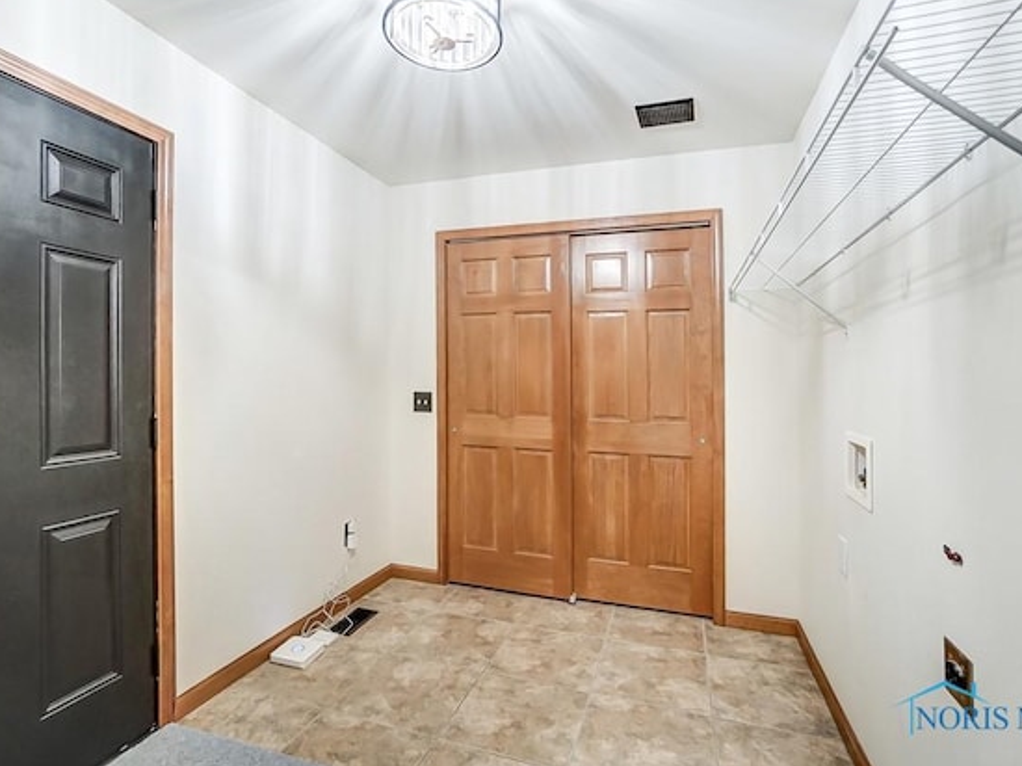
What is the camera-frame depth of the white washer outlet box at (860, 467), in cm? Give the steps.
Opposite edges: (858, 435), (859, 505)
Actual size parallel to the image plane: about 23.7 cm
Size in pixels = sqrt((859 - 858)^2 + (505 - 435)^2) = 70 px
Focal length: about 520 px
Depth = focal length * actual size / size in pixels = 520 * 23.7 / 70 = 176.1 cm
